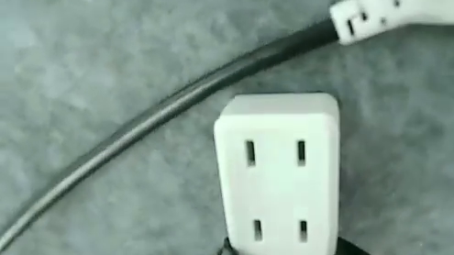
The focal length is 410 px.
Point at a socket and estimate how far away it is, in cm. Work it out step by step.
Location: (276, 187)
Edges: (222, 191), (339, 189)
Span in pixels = sqrt((339 - 222)^2 + (191 - 189)^2) = 117 px
Physical span ≈ 3.0 cm
Distance from the camera = focal length * physical span / span in pixels = 410 * 3.0 / 117 = 10.5 cm
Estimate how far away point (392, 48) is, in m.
0.103
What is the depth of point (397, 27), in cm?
10.0
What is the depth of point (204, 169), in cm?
12.3
